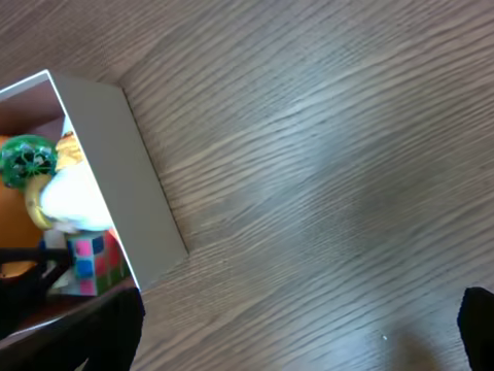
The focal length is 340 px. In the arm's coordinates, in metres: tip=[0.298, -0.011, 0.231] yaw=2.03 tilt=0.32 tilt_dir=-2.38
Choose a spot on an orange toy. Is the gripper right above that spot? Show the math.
Orange toy: pixel (4, 227)
Going straight down, the gripper lands at: (320, 189)
Gap right in the picture ~ -0.298 m
Gap up in the picture ~ -0.036 m
Picture right, in the arm's axes = (cos(yaw), sin(yaw)) = (cos(2.03), sin(2.03)) = (-0.443, 0.896)
Picture up, in the arm's axes = (-sin(yaw), cos(yaw)) = (-0.896, -0.443)
Move = gap right * picture right + gap up * picture up = -0.298 * (-0.443, 0.896) + (-0.036) * (-0.896, -0.443) = (0.164, -0.251) m
New position = tip + move = (0.298, -0.011) + (0.164, -0.251) = (0.462, -0.262) m
Distance to move = sqrt(0.164**2 + (-0.251)**2) = 0.300 m
Lined up (within 0.02 m)? 0.300 >= 0.02, so no
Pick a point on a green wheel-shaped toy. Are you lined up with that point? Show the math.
Green wheel-shaped toy: pixel (27, 156)
Going straight down, the gripper lands at: (320, 189)
Gap right in the picture ~ -0.266 m
Gap up in the picture ~ 0.032 m
Picture right, in the arm's axes = (cos(yaw), sin(yaw)) = (cos(2.03), sin(2.03)) = (-0.443, 0.896)
Picture up, in the arm's axes = (-sin(yaw), cos(yaw)) = (-0.896, -0.443)
Move = gap right * picture right + gap up * picture up = -0.266 * (-0.443, 0.896) + 0.032 * (-0.896, -0.443) = (0.089, -0.253) m
New position = tip + move = (0.298, -0.011) + (0.089, -0.253) = (0.387, -0.264) m
Distance to move = sqrt(0.089**2 + (-0.253)**2) = 0.268 m
Lined up (within 0.02 m)? 0.268 >= 0.02, so no
